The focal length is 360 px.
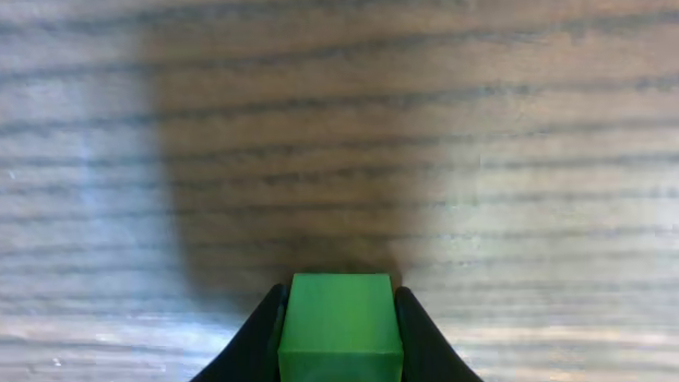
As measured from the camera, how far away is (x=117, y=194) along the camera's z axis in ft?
0.295

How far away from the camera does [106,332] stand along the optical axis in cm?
10.6

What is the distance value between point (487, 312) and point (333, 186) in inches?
2.42

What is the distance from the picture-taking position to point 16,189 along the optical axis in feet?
0.291

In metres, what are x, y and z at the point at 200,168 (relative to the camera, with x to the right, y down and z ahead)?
(-0.034, -0.006, 0.088)

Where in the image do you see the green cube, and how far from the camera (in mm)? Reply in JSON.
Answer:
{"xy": [341, 317], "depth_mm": 79}

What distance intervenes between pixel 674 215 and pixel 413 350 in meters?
0.084

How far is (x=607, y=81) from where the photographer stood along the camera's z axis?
83mm

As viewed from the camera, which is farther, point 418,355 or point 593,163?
point 593,163

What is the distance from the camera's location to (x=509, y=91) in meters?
0.084

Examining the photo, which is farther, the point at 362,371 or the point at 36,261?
the point at 36,261

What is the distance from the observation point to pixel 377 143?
0.087m

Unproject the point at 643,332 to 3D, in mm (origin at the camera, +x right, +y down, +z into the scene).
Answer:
(95, 44, 110)

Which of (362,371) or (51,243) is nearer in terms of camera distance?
(362,371)

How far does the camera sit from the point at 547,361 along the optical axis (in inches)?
4.49

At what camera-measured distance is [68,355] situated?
4.28 inches

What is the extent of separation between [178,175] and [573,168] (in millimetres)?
100

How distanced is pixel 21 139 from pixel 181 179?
3.8 centimetres
